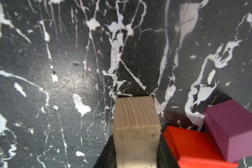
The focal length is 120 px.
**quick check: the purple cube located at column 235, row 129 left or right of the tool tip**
Right.

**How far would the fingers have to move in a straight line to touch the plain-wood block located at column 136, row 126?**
Around 30 mm.

